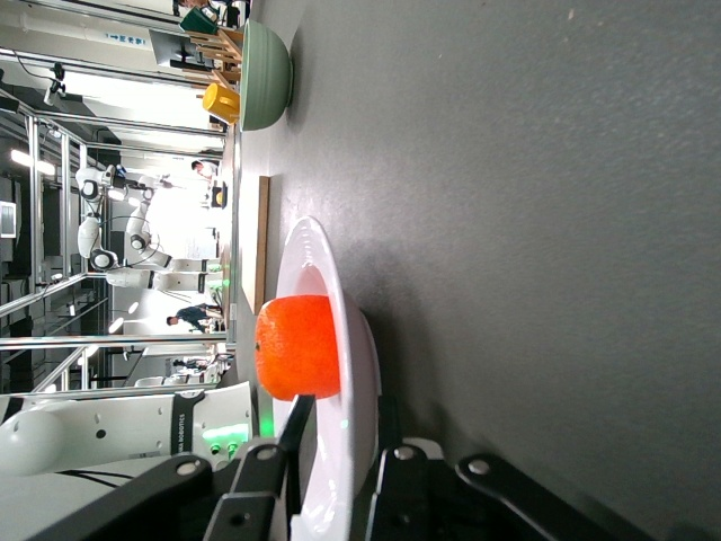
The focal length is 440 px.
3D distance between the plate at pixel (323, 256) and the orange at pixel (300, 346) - 4.4 centimetres
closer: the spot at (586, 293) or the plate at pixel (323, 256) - the spot at (586, 293)
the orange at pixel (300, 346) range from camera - 20.6 centimetres
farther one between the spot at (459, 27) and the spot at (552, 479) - the spot at (459, 27)
